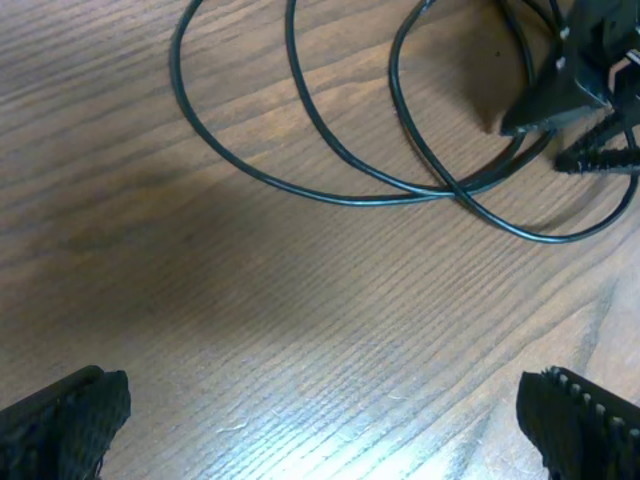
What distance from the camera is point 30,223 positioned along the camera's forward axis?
20.1cm

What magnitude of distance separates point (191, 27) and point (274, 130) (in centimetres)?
7.6

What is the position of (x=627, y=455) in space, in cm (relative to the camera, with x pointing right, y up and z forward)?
(4.9, -3.4, 6.8)

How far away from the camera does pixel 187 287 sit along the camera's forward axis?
0.21 metres

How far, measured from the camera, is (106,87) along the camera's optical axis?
0.23 meters

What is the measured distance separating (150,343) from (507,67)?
0.903 ft

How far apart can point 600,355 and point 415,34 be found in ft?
0.74

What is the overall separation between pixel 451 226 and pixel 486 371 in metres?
0.08

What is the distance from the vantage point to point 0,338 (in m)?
0.19

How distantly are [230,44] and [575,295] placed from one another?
249mm

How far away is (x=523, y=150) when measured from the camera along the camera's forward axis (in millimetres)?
272

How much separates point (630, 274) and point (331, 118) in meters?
0.21

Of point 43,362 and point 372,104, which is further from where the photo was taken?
point 372,104

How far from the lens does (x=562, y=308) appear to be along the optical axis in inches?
9.84

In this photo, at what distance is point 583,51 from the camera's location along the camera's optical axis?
187 millimetres

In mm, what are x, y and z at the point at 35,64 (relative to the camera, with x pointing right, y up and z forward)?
(-145, 89, 220)

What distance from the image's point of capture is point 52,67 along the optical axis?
22.2 cm

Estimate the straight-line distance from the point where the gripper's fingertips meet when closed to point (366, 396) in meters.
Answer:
0.13

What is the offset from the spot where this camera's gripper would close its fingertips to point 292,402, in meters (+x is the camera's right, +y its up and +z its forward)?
(-0.014, -0.043, 0.111)

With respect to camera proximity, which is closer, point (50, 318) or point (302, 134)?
point (50, 318)

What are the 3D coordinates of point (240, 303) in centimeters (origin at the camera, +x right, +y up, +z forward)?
(-3.9, -3.1, 21.2)

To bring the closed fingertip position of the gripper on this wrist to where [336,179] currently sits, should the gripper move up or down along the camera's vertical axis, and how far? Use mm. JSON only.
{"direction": "up", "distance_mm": 67}

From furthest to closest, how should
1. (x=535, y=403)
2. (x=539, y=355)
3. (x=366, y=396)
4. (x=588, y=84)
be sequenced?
1. (x=539, y=355)
2. (x=366, y=396)
3. (x=588, y=84)
4. (x=535, y=403)

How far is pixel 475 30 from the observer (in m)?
0.29

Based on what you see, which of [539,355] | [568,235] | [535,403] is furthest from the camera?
[568,235]

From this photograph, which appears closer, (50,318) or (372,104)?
(50,318)

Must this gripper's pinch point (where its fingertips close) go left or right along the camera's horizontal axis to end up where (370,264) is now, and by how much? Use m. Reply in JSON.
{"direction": "right", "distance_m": 0.026}
